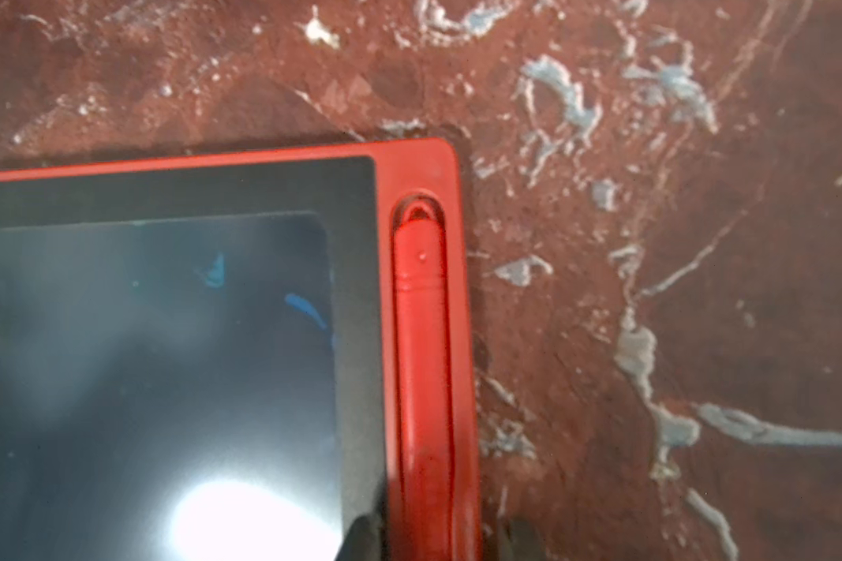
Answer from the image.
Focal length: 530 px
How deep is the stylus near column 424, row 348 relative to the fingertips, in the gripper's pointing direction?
1.6 cm
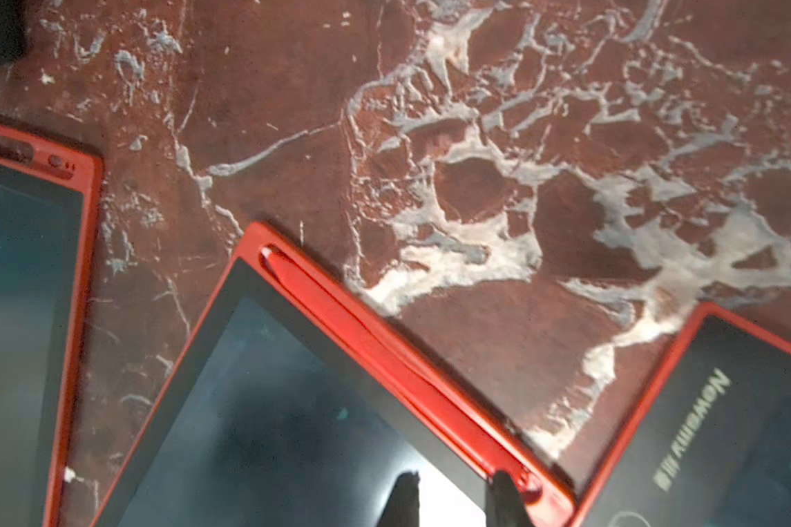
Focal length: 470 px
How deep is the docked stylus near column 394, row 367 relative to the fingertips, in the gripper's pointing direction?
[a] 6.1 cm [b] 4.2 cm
[a] 6.1 cm
